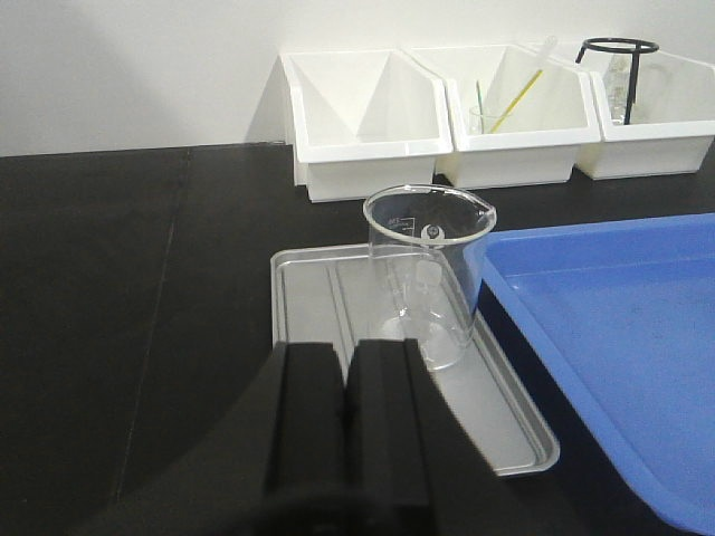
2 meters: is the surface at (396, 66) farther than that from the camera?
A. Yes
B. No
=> B
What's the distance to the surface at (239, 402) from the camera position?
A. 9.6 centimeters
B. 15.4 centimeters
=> A
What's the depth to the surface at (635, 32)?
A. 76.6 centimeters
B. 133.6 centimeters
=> A
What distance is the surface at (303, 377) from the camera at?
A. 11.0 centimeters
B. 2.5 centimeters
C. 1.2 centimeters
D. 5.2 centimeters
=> A
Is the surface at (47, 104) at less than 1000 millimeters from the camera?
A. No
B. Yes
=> B
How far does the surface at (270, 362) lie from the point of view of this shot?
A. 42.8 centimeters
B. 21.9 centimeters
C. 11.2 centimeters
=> C
